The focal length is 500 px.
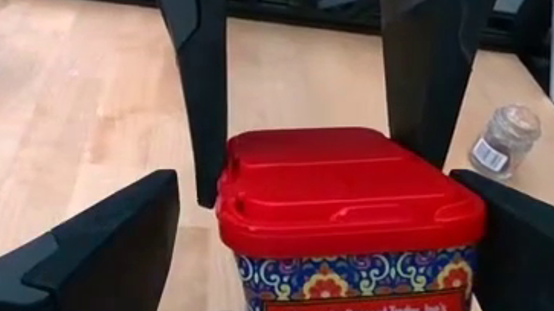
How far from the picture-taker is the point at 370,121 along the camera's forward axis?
45.8 centimetres

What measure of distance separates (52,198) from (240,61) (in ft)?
0.741

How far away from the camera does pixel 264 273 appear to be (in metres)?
0.080

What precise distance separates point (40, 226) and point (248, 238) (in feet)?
0.915

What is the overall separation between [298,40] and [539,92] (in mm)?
278

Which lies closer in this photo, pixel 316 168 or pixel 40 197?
pixel 316 168

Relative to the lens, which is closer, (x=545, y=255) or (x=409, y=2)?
(x=545, y=255)

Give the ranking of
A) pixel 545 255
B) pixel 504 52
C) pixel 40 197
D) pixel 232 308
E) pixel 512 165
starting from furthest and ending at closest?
pixel 504 52 > pixel 512 165 > pixel 40 197 > pixel 232 308 > pixel 545 255

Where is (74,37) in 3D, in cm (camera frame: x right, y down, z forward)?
(-19.4, -11.3, 45.8)

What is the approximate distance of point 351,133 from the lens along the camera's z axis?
0.417ft

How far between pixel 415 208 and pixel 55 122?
0.356m

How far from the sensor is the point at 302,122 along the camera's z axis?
1.436 feet

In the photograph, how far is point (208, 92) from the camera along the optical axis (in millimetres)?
109

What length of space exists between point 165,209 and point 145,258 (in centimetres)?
1.3

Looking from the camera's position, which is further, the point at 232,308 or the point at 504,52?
the point at 504,52

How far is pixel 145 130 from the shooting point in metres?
0.393

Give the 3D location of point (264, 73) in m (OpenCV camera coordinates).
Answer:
(-0.012, -0.080, 0.476)

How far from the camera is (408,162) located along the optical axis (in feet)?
0.337

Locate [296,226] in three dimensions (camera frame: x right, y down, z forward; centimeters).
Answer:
(0.3, 1.1, 7.9)

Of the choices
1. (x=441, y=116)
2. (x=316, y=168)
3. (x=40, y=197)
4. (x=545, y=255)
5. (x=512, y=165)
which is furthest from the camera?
(x=512, y=165)

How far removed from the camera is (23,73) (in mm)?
410

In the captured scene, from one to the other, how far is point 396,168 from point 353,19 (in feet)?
1.611

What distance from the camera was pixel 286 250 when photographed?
0.258 ft
